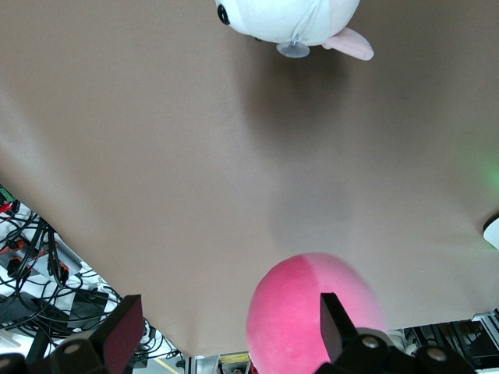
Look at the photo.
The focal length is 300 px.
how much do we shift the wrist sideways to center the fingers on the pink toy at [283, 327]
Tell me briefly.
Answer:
About 4.1 centimeters to the right.
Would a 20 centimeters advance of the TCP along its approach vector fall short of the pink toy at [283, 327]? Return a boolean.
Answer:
False
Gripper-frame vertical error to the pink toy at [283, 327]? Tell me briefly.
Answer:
The pink toy at [283, 327] is 8.2 centimeters down.
